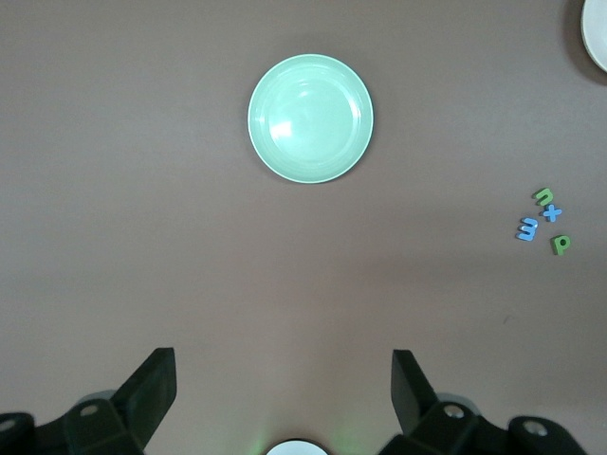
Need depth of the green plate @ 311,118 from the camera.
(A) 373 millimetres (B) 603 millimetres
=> (B)
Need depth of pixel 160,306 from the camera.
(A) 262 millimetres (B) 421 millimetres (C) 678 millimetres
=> (C)
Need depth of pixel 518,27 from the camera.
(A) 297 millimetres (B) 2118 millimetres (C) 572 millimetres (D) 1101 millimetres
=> (C)
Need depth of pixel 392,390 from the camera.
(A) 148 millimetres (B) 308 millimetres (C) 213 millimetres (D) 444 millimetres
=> (A)
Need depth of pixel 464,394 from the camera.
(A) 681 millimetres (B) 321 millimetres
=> (A)
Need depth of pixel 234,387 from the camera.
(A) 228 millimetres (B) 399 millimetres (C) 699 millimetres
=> (C)
